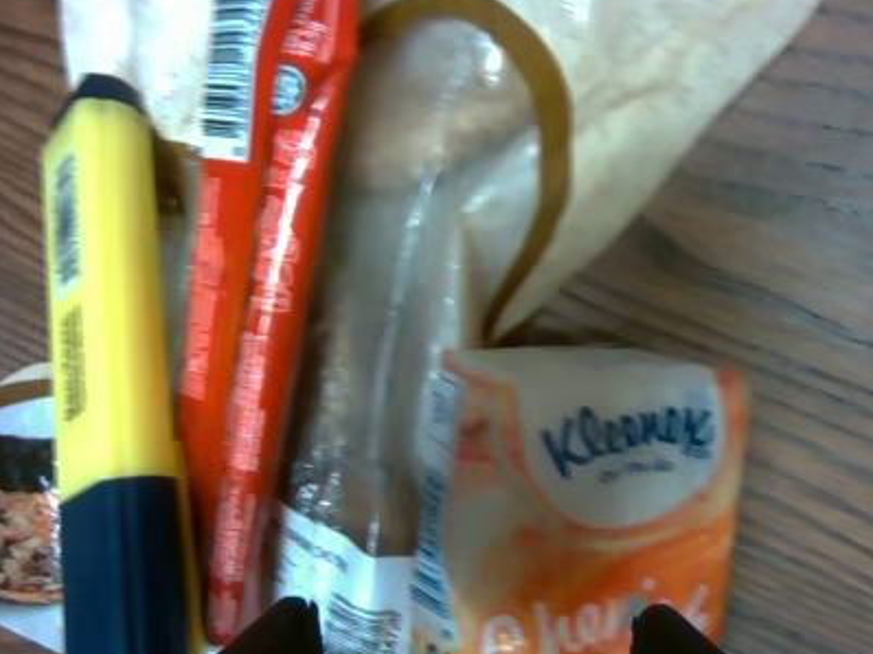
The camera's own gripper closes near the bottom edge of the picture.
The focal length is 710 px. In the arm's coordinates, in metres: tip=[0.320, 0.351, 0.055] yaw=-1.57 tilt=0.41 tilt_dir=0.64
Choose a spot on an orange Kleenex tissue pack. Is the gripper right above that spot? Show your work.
Orange Kleenex tissue pack: at (580, 442)
Where the gripper would land: (503, 599)
Error right in the picture ~ 0.011 m
Error up in the picture ~ 0.024 m
Picture right, in the arm's axes = (cos(yaw), sin(yaw)) = (cos(-1.57), sin(-1.57)) = (0.001, -1.000)
Picture up, in the arm's axes = (-sin(yaw), cos(yaw)) = (1.000, 0.001)
Move = error right * picture right + error up * picture up = 0.011 * (0.001, -1.000) + 0.024 * (1.000, 0.001) = (0.024, -0.011) m
New position = tip + move = (0.320, 0.351) + (0.024, -0.011) = (0.344, 0.340) m
Length of the move = sqrt(0.024**2 + (-0.011)**2) = 0.026 m
Lined up (within 0.02 m)? 0.026 >= 0.02, so no
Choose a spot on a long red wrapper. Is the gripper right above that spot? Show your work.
Long red wrapper: at (321, 42)
Where the gripper would land: (503, 599)
Error right in the picture ~ -0.032 m
Error up in the picture ~ 0.085 m
Picture right, in the arm's axes = (cos(yaw), sin(yaw)) = (cos(-1.57), sin(-1.57)) = (0.001, -1.000)
Picture up, in the arm's axes = (-sin(yaw), cos(yaw)) = (1.000, 0.001)
Move = error right * picture right + error up * picture up = -0.032 * (0.001, -1.000) + 0.085 * (1.000, 0.001) = (0.085, 0.032) m
New position = tip + move = (0.320, 0.351) + (0.085, 0.032) = (0.405, 0.383) m
Length of the move = sqrt(0.085**2 + 0.032**2) = 0.091 m
Lined up (within 0.02 m)? 0.091 >= 0.02, so no
